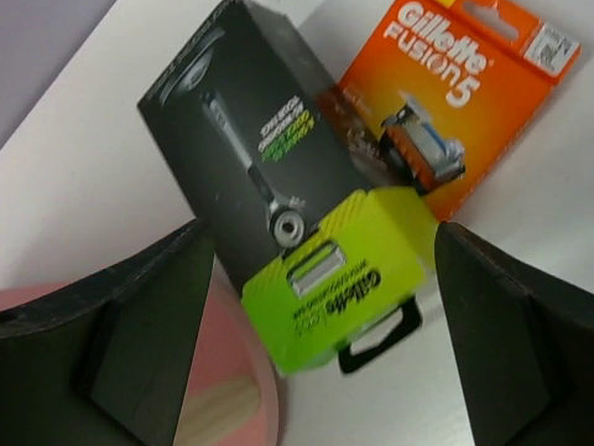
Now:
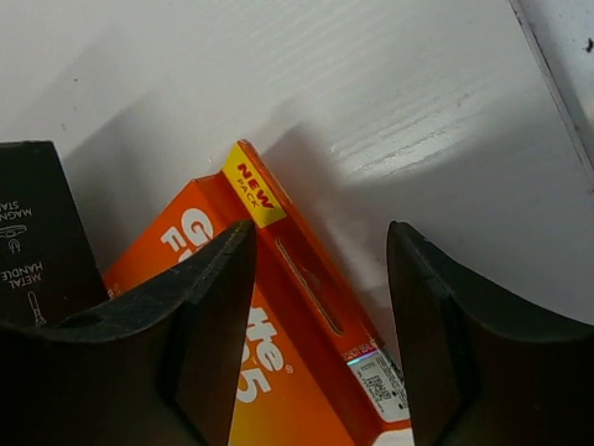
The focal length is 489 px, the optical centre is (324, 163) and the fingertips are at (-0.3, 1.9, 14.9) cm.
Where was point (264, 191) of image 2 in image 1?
out of view
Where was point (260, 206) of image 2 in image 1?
out of view
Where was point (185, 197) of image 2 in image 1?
[399, 0]
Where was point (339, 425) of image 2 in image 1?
[532, 75]
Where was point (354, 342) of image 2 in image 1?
[526, 35]
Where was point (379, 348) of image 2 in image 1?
[546, 22]
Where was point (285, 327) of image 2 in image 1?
[484, 39]
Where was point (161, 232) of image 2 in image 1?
[383, 30]
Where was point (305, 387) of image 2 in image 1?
[505, 65]
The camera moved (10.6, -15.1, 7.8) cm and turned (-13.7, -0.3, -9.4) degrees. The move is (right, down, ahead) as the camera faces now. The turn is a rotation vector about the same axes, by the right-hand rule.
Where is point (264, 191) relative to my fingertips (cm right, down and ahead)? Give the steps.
Match in image 1: out of view, so can't triangulate
Depth ≈ 15.3 cm
Right of the camera = (x - centre x) · depth / focal length = (264 - 324) · 15.3 / 489 = -1.9 cm
Down from the camera = (y - centre y) · depth / focal length = (191 - 163) · 15.3 / 489 = 0.9 cm
From the fingertips = (right, down, depth) - fingertips = (-1.9, 0.9, 15.3) - (-0.3, 1.9, 14.9) = (-1.6, -1.0, 0.4) cm
Between the fingers? maybe
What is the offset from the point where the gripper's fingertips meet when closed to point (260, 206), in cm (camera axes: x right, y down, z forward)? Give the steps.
Match in image 1: out of view, so can't triangulate
Depth ≈ 15.4 cm
Right of the camera = (x - centre x) · depth / focal length = (260 - 324) · 15.4 / 489 = -2.0 cm
Down from the camera = (y - centre y) · depth / focal length = (206 - 163) · 15.4 / 489 = 1.4 cm
From the fingertips = (right, down, depth) - fingertips = (-2.0, 1.4, 15.4) - (-0.3, 1.9, 14.9) = (-1.7, -0.5, 0.5) cm
Between the fingers? maybe
